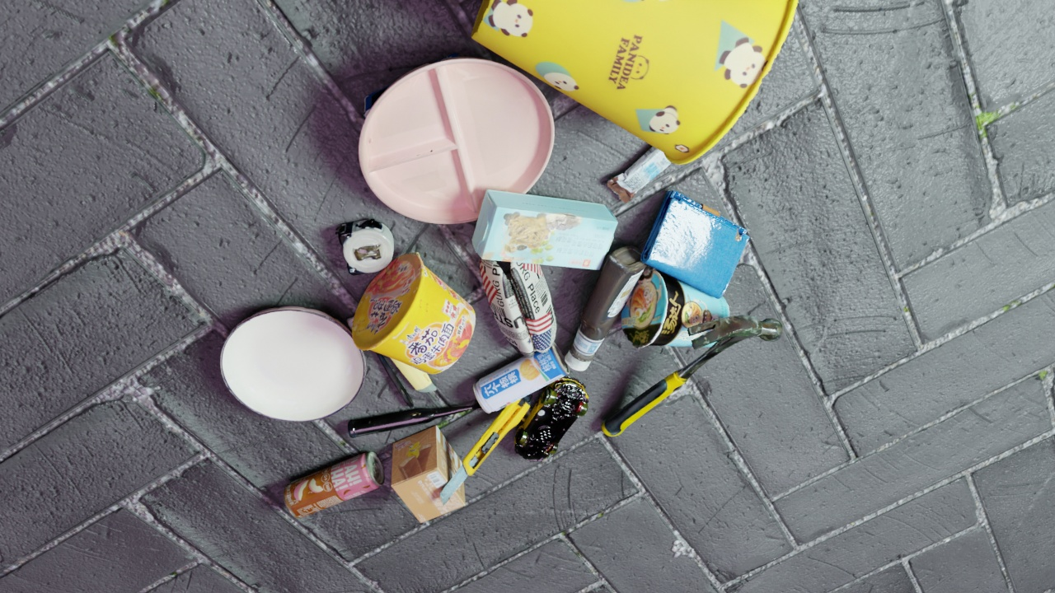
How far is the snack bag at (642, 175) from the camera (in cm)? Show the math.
Edge pixels: (615, 194), (663, 152)
Physical size across the view ≈ 8.1 cm
Size in the image = sqrt((663 - 615)^2 + (194 - 152)^2) = 64 px
Focal length ≈ 760 px
Distance = focal length * physical size / size in the image = 760 * 8.1 / 64 = 96.2 cm
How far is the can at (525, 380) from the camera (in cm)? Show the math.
Edge pixels: (477, 401), (560, 357)
Physical size across the view ≈ 13.6 cm
Size in the image = sqrt((560 - 477)^2 + (401 - 357)^2) = 94 px
Distance = focal length * physical size / size in the image = 760 * 13.6 / 94 = 110.0 cm
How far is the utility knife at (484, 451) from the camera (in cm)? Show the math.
Edge pixels: (526, 399), (438, 497)
Physical size across the view ≈ 19.5 cm
Size in the image = sqrt((526 - 438)^2 + (497 - 399)^2) = 132 px
Distance = focal length * physical size / size in the image = 760 * 19.5 / 132 = 112.3 cm
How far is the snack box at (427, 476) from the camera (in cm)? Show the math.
Edge pixels: (410, 435), (443, 515)
Physical size across the view ≈ 13.1 cm
Size in the image = sqrt((443 - 410)^2 + (515 - 435)^2) = 87 px
Distance = focal length * physical size / size in the image = 760 * 13.1 / 87 = 114.4 cm
